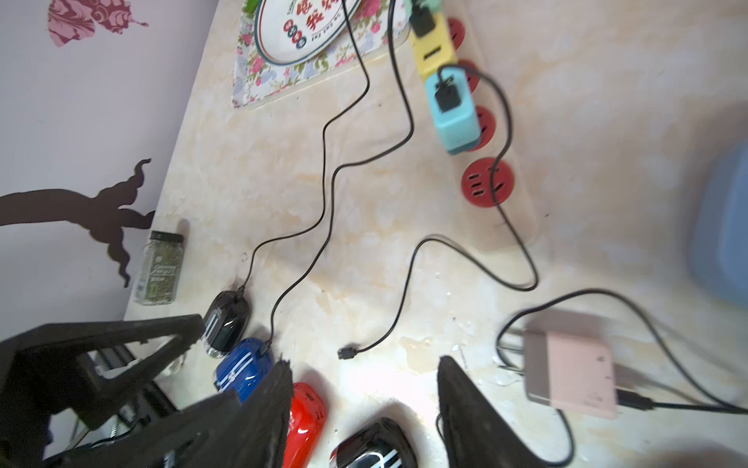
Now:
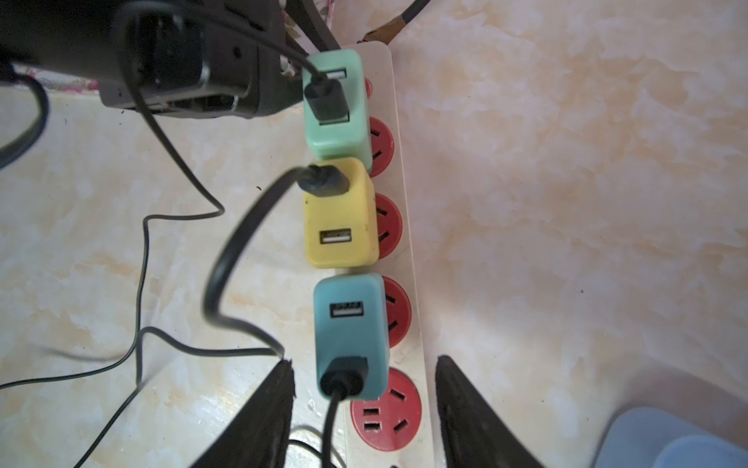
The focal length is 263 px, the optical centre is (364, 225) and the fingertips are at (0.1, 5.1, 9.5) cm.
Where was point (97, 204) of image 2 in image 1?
[293, 150]
